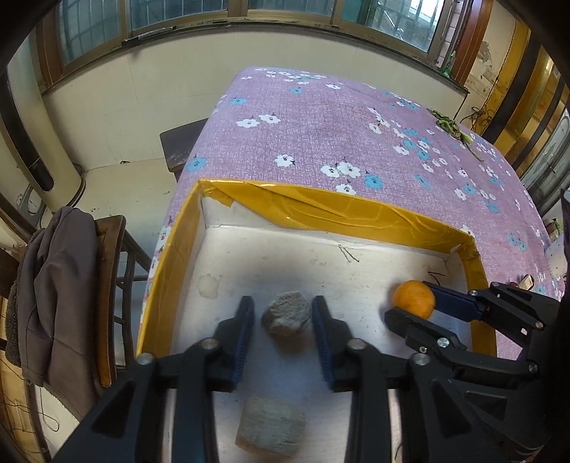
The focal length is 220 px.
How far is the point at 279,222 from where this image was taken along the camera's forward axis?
0.15 meters

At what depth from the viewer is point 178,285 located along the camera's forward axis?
0.362 ft

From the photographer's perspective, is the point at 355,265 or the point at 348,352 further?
the point at 355,265

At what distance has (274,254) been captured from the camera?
147 millimetres

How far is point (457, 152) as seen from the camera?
309 mm

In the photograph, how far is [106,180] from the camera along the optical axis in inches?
45.27

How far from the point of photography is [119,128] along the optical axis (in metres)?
0.96

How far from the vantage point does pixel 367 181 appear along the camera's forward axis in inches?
8.25

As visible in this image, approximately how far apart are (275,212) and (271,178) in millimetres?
66

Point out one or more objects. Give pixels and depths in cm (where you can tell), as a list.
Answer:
- grey-brown rough fruit (286, 316): 11.0 cm
- grey jacket (61, 292)

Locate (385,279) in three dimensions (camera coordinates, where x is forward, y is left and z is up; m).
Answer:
(0.151, -0.079, -0.025)

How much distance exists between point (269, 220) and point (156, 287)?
0.08 m

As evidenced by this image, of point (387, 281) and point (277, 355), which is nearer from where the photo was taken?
point (277, 355)

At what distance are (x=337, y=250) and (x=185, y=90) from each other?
47.85 inches

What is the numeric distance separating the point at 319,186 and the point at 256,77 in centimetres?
31.1

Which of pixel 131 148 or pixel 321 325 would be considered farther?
pixel 131 148

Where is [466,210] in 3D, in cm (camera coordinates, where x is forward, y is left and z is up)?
(21.7, -25.3, 4.7)

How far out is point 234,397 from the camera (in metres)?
0.10
